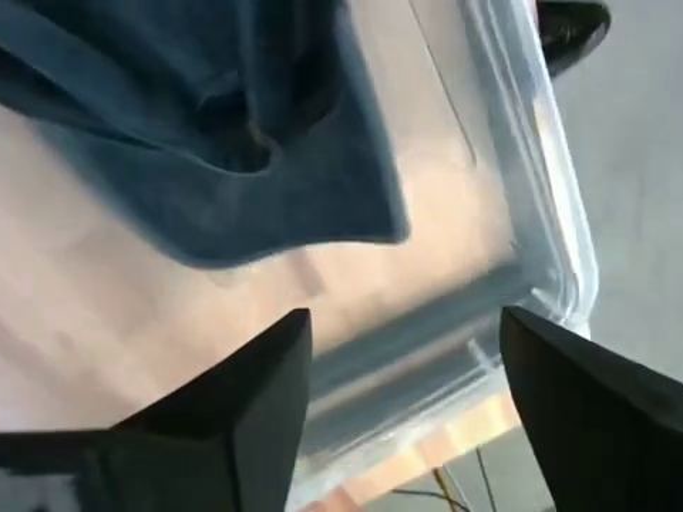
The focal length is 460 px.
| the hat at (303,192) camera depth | 10.8 inches |
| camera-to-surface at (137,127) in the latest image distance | 9.2 inches |
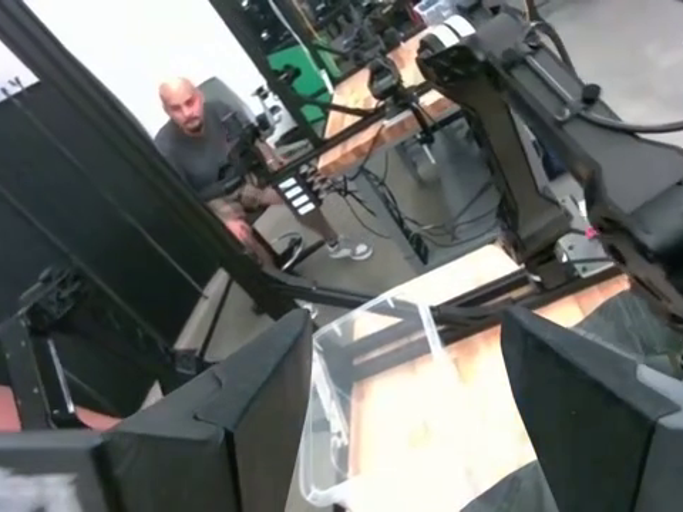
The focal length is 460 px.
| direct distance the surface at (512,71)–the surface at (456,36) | 3.6 inches |
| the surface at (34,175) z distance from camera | 113.8 inches |
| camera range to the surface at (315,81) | 101.6 inches |
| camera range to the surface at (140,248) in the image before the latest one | 11.0 inches |
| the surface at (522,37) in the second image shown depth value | 14.0 inches |
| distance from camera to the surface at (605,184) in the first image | 53.2 inches |
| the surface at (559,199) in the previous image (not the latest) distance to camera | 12.3 inches |
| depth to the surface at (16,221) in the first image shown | 10.2 inches |
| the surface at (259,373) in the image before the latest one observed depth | 2.9 inches |
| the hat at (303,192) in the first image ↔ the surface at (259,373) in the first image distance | 8.2 inches |
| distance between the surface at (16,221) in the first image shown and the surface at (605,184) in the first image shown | 58.3 inches |
